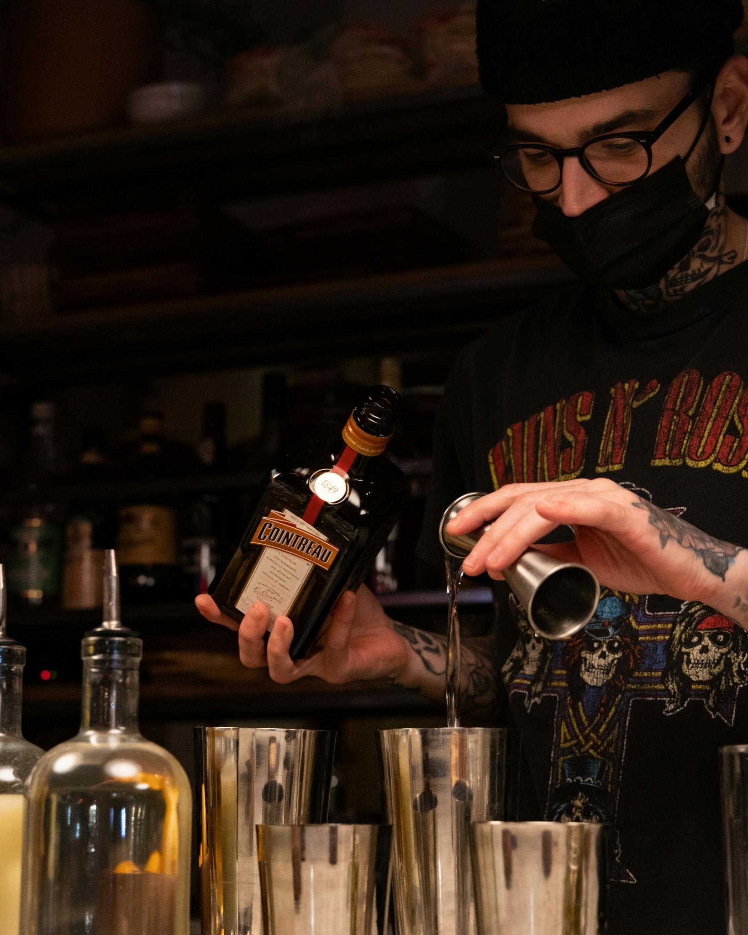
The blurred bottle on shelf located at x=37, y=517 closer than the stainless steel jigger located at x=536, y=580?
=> no
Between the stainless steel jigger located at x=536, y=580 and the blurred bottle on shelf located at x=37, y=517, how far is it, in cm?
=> about 156.3 cm
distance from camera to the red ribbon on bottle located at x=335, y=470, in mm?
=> about 1337 mm
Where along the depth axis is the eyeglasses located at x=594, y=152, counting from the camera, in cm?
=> about 146.4 cm
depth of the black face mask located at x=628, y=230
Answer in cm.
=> about 147.1 cm
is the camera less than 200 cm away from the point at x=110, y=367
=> no
